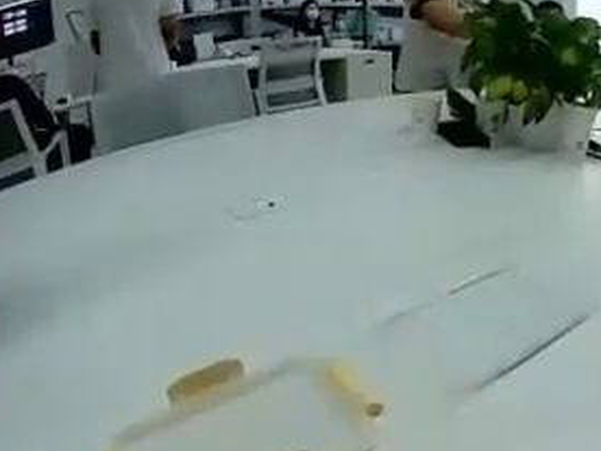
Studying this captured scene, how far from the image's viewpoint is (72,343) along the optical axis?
408 millimetres

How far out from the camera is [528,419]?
0.889 ft

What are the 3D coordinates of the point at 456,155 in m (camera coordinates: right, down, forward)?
(0.279, -0.131, 0.802)

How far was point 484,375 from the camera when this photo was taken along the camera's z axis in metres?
0.32

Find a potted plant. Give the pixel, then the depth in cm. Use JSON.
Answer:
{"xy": [545, 59], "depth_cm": 72.9}

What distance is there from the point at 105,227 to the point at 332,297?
0.40 metres

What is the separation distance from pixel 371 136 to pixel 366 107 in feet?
1.00

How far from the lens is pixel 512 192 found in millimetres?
633

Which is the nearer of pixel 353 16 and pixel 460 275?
pixel 460 275

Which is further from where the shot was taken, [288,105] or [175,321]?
[288,105]

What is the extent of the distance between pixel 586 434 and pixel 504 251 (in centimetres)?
26.4

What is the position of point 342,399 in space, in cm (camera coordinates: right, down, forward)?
(2.8, 12.4, 31.3)

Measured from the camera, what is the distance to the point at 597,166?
29.05 inches

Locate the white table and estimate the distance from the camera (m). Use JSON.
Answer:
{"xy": [416, 286], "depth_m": 0.437}

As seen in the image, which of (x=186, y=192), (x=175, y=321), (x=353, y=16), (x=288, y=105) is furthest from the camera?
(x=353, y=16)

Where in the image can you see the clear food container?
[242, 447]

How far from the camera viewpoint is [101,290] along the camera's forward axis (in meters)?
0.49

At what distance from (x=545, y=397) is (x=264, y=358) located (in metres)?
0.22

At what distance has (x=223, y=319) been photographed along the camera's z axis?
420mm

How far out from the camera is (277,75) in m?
3.24
